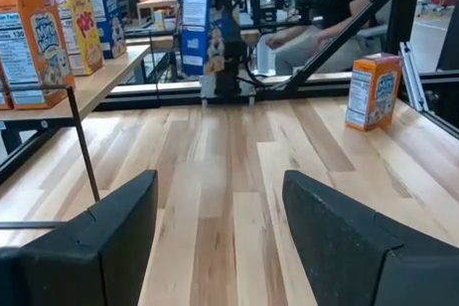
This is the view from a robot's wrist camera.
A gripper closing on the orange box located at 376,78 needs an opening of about 8 cm.
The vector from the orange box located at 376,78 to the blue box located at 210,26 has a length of 28 cm.
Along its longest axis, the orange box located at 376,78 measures 13 cm.
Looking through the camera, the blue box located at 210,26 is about 47 cm away.
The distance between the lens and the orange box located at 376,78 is 52 cm.
